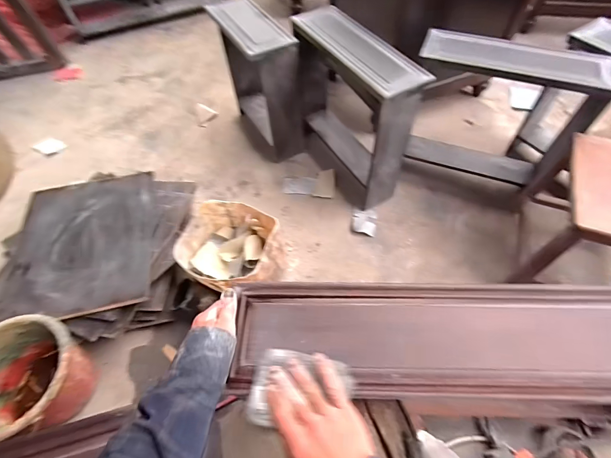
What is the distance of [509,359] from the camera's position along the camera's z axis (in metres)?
0.433

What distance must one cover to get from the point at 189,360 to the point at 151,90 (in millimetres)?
1392

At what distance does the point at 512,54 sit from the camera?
725 mm

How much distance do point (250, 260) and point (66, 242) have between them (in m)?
0.453

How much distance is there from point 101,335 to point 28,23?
1392mm

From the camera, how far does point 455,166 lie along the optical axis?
3.334ft

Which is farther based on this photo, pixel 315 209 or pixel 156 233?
pixel 315 209

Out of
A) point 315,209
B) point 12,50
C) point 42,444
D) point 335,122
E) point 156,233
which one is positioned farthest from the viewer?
point 12,50

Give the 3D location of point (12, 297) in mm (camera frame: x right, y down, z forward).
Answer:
(-639, 149, 750)

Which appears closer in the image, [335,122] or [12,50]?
[335,122]

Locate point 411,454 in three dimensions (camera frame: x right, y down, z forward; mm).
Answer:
(143, 302, 443)

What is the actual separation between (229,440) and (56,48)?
1.712 meters

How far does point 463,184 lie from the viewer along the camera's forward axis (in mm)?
1015

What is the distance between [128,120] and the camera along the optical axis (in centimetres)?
132.4

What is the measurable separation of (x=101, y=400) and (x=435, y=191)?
1.044m

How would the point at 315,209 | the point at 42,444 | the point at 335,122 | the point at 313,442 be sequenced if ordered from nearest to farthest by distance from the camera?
1. the point at 313,442
2. the point at 42,444
3. the point at 315,209
4. the point at 335,122

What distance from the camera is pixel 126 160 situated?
116.4cm

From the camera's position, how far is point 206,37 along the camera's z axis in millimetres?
1542

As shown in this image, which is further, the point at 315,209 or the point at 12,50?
the point at 12,50

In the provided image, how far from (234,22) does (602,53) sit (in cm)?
92.3

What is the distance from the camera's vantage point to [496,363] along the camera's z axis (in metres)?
0.432

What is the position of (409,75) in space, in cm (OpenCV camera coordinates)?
(23.3, -34.2, 71.6)

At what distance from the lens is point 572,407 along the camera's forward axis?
0.656 m
